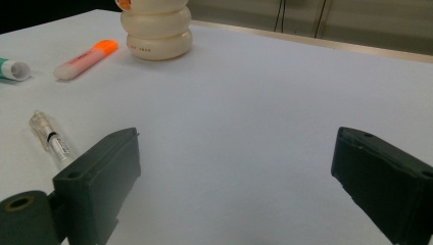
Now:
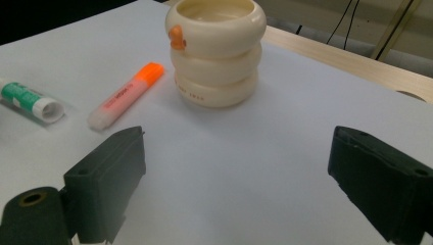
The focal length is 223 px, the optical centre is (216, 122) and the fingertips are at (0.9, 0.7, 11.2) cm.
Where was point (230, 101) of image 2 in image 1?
[172, 53]
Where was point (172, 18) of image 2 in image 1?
out of view
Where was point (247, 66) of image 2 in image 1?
[180, 22]
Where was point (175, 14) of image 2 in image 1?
out of view
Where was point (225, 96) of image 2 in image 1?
[167, 47]
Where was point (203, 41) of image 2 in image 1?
out of view
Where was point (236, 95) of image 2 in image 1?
[175, 46]
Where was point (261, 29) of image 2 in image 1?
out of view
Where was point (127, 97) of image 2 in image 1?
[88, 58]
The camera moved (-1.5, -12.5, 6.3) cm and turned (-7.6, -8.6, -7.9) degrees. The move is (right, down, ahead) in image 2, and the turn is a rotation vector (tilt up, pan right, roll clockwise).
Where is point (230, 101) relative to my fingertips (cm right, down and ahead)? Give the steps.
In image 1: (172, 53)
Lens distortion: small
With the camera's turn undone = (172, 53) rotated by (7.6, 8.6, 7.9) degrees = (217, 17)
Disparity in y = 17 - 101 = -84 px
Pixels from centre = 17 - 122 = -105 px
Depth = (focal length * move down - pixels from centre * move ahead) / disparity = (223 * (-12.5) - (-105) * 6.3) / (-84) = (-2787.5 - (-661.5)) / (-84) = -2126 / (-84) = 25.3 cm
Right of the camera = (x - centre x) * depth / focal length = (230 - 216) * 25.3 / 223 = 1.6 cm
Down from the camera = (y - centre y) * depth / focal length = (101 - 122) * 25.3 / 223 = -2.4 cm
Offset = (right, down, depth) - fingertips = (1.6, -2.4, 25.3) - (0.9, 0.7, 11.2) = (0.7, -3.1, 14.1) cm
Between the fingers? no
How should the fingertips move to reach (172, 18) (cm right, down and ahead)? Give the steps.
In image 1: out of view, so can't triangulate
Estimated depth ~ 20.8 cm
Right of the camera = (x - centre x) * depth / focal length = (172 - 216) * 20.8 / 223 = -4.1 cm
Down from the camera = (y - centre y) * depth / focal length = (18 - 122) * 20.8 / 223 = -9.7 cm
Offset = (right, down, depth) - fingertips = (-4.1, -9.7, 20.8) - (0.9, 0.7, 11.2) = (-5.0, -10.4, 9.6) cm
Between the fingers? no
